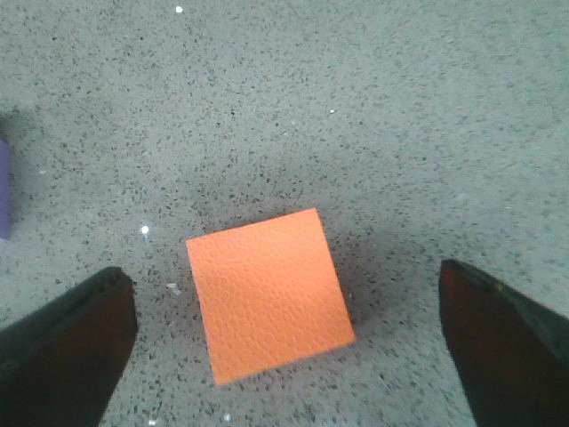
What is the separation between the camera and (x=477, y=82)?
0.30m

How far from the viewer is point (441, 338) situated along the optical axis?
0.762ft

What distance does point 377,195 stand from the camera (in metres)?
0.27

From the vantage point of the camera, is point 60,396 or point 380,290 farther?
point 380,290

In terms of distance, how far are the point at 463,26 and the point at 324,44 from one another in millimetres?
103

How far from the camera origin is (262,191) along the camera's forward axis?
26.5cm

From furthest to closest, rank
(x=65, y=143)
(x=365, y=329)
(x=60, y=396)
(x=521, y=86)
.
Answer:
(x=521, y=86)
(x=65, y=143)
(x=365, y=329)
(x=60, y=396)

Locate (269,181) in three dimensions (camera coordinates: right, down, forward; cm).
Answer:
(-0.9, -0.7, 26.7)

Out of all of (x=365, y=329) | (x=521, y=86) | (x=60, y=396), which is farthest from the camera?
(x=521, y=86)

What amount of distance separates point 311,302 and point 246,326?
2.9 centimetres

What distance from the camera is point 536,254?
0.26m

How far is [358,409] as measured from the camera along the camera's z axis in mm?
227

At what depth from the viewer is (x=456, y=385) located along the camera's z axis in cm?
23.3

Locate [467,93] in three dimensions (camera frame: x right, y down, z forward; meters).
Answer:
(0.123, -0.067, 0.296)

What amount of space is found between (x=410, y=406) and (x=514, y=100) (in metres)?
0.21

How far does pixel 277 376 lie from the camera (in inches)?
9.10

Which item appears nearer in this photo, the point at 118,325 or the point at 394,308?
the point at 118,325

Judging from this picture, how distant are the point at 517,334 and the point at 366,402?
0.578ft

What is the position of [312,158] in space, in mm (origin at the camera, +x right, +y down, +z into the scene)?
(17, -22, 273)

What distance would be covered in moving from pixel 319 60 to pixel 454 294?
0.23m

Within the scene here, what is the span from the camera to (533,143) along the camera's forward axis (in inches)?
11.25

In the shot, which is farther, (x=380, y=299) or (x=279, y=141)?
(x=279, y=141)

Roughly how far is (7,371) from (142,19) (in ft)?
0.94
